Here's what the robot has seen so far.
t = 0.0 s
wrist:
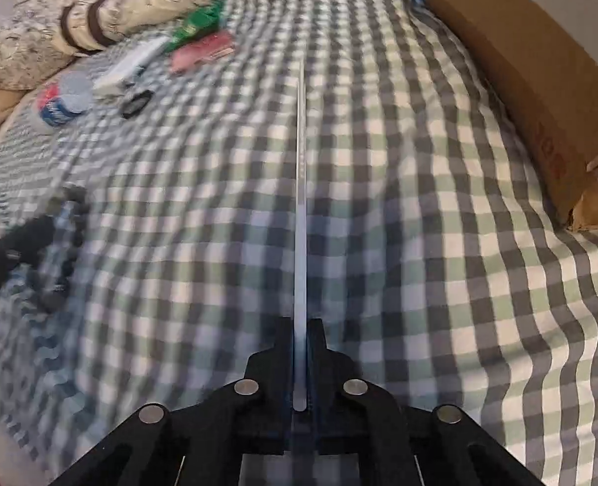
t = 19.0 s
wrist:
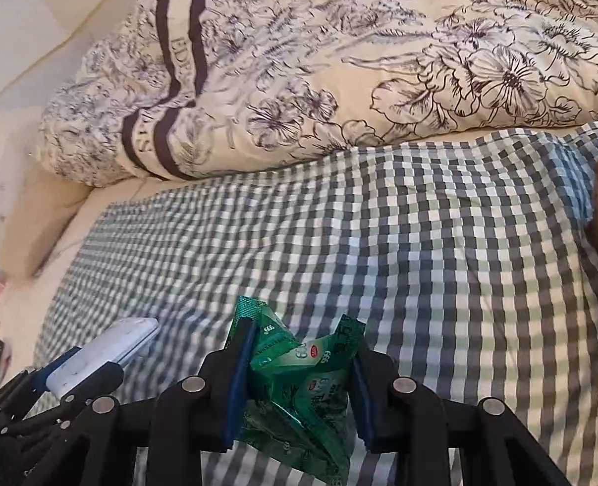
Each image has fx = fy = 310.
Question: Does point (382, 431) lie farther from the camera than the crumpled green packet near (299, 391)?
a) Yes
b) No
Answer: b

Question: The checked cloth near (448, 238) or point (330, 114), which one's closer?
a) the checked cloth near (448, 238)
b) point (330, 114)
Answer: a

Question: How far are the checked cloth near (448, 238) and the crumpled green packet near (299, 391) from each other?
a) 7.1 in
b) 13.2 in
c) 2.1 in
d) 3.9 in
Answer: a

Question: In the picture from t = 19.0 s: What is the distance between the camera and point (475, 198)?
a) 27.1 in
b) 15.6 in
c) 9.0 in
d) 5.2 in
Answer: c

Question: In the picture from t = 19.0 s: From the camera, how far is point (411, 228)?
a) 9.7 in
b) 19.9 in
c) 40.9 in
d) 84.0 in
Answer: a

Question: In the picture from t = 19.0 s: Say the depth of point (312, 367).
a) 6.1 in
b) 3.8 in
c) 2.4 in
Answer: b

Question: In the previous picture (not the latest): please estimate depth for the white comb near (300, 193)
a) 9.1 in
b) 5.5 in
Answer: b

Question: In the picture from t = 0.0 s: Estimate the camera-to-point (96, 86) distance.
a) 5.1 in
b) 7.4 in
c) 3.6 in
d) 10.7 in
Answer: d

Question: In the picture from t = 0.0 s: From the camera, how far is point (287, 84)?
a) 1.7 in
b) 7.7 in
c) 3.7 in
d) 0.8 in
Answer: b

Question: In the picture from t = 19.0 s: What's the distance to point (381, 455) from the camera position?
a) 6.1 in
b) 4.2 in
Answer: a

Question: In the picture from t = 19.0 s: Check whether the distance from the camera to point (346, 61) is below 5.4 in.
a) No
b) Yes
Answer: a

